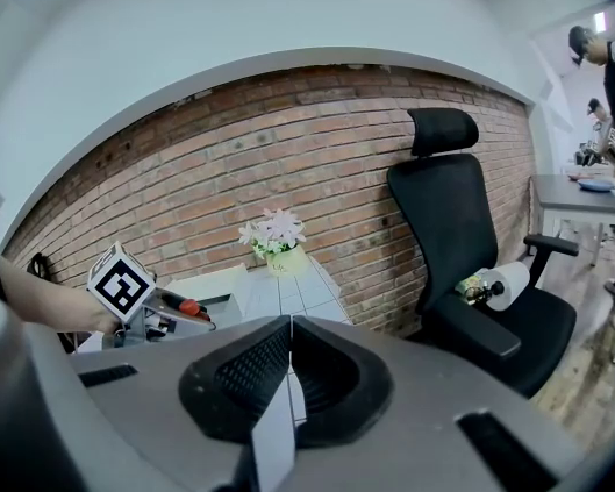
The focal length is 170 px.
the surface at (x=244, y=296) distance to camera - 41.3 cm
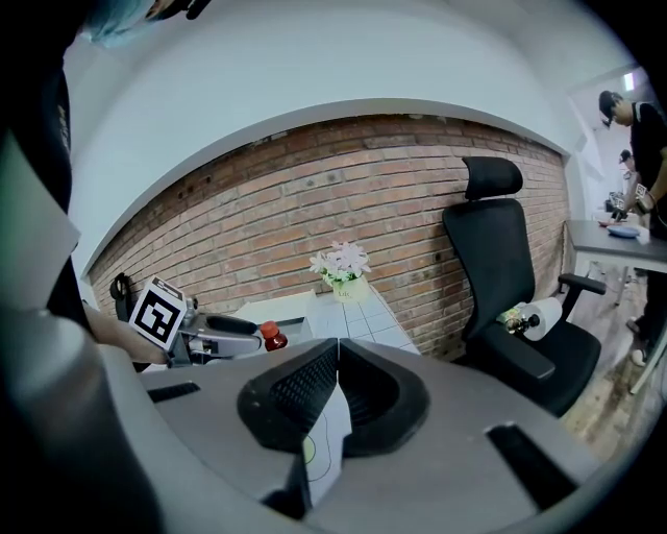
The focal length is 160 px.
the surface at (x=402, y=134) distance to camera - 53.7 cm
